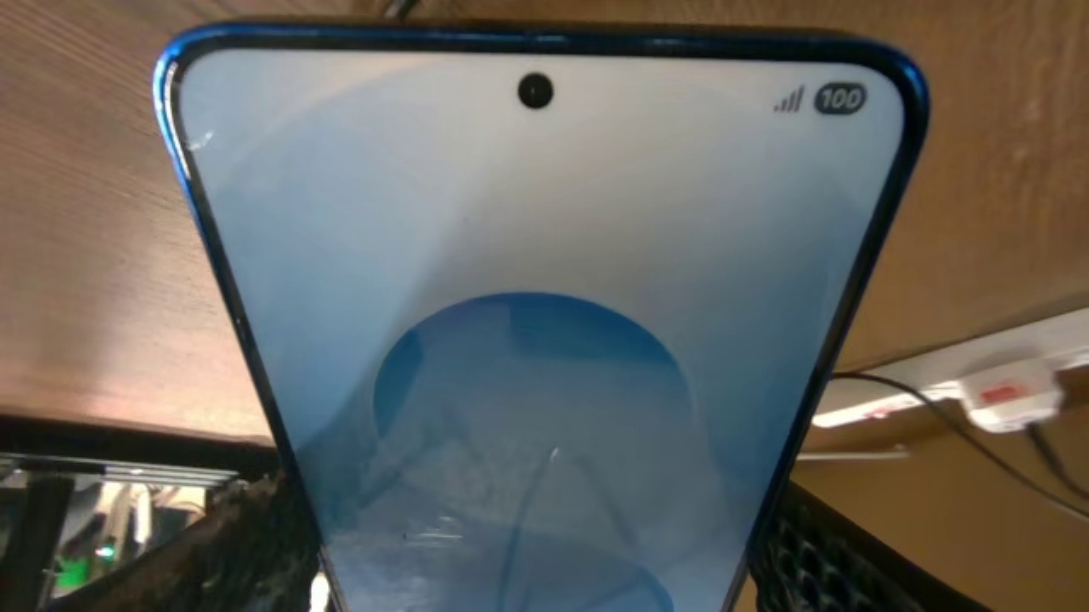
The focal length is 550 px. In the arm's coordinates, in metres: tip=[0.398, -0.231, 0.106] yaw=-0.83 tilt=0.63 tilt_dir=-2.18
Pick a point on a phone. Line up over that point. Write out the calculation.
Phone: at (536, 255)
Where the gripper would land: (540, 502)
Gap right in the image ~ 0.003 m
Gap up in the image ~ 0.045 m
Image right, in the arm's axes = (cos(yaw), sin(yaw)) = (cos(-0.83), sin(-0.83)) = (0.675, -0.738)
Image up, in the arm's axes = (-sin(yaw), cos(yaw)) = (0.738, 0.675)
Move = gap right * image right + gap up * image up = 0.003 * (0.675, -0.738) + 0.045 * (0.738, 0.675) = (0.035, 0.028) m
New position = tip + move = (0.398, -0.231) + (0.035, 0.028) = (0.433, -0.203) m
Length of the move = sqrt(0.035**2 + 0.028**2) = 0.045 m
Lined up already (within 0.02 m)? 0.045 >= 0.02, so no
